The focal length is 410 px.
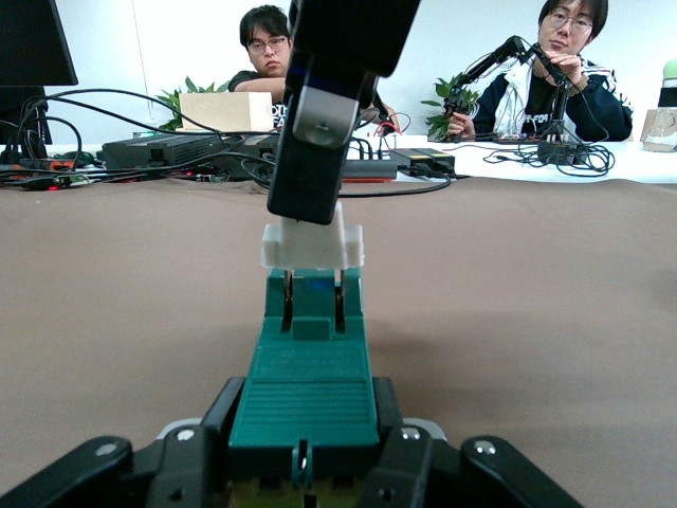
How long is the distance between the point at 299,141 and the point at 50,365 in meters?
0.172

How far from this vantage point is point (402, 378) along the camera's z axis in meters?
0.188

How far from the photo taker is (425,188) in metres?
0.549

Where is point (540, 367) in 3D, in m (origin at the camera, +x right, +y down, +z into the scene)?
(0.094, 0.052, 0.194)

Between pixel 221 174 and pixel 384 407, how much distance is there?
567 millimetres

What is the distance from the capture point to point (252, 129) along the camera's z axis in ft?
3.489

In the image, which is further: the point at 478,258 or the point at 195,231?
the point at 195,231

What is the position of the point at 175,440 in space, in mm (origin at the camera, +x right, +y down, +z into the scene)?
(-46, 50, 112)

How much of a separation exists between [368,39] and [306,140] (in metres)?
0.034

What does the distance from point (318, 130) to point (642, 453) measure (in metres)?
0.161

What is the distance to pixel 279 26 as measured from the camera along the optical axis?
1.678 m

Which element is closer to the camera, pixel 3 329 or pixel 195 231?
pixel 3 329

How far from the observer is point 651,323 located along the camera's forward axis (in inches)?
9.04

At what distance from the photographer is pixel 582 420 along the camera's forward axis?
0.162m

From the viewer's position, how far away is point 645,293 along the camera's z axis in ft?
0.869

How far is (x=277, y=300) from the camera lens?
0.574 feet

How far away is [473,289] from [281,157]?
0.608 ft

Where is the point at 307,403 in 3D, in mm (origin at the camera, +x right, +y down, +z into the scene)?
(-11, 45, 128)

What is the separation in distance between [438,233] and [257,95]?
0.857 metres

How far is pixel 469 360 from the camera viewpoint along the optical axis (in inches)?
7.90

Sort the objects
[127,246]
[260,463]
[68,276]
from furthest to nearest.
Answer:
[127,246] > [68,276] > [260,463]

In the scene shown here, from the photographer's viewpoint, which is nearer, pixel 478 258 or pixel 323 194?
pixel 323 194

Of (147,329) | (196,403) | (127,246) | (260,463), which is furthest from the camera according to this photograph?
(127,246)
